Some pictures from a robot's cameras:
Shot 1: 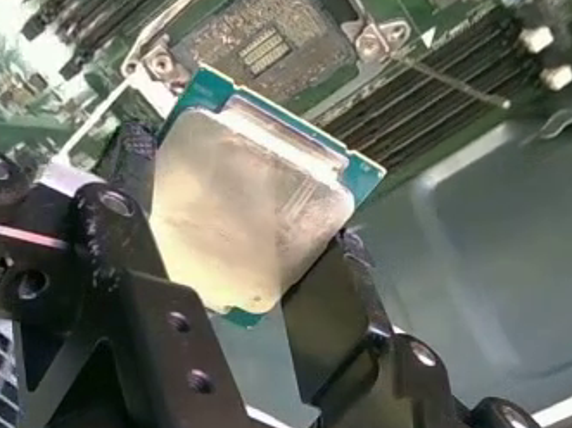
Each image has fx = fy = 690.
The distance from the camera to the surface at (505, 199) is 0.288 m.
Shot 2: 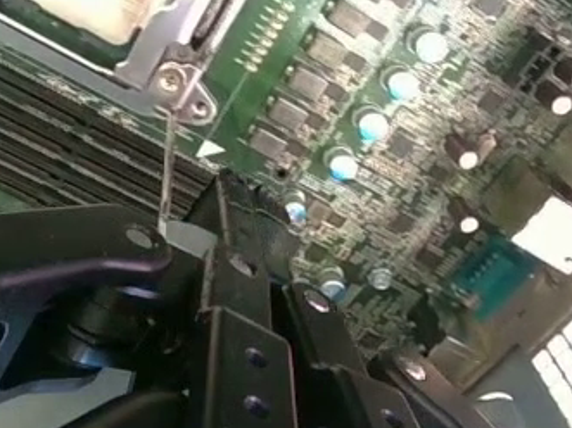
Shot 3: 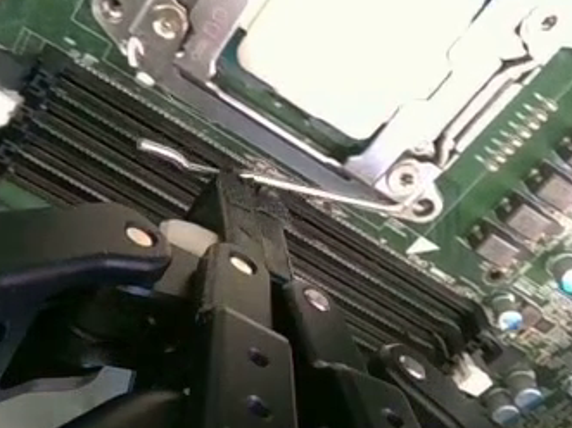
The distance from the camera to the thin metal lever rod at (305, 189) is 0.183 m.
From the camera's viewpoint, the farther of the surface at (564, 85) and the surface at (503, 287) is the surface at (503, 287).
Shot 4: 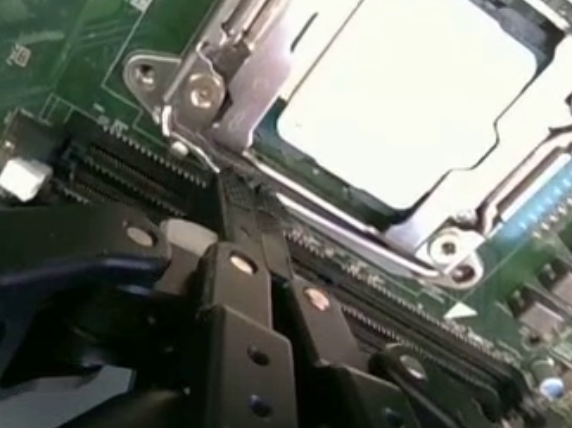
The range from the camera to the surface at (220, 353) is 0.087 m.
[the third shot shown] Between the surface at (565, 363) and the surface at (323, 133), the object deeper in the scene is the surface at (565, 363).
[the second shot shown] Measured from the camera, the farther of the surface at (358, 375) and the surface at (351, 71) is the surface at (351, 71).
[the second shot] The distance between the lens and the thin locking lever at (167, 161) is 0.207 m.
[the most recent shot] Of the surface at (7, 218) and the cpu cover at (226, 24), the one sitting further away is the cpu cover at (226, 24).
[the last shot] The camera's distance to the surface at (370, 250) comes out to 0.173 m.
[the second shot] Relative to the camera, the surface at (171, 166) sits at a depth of 0.208 m.
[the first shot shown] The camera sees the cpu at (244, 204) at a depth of 0.142 m.
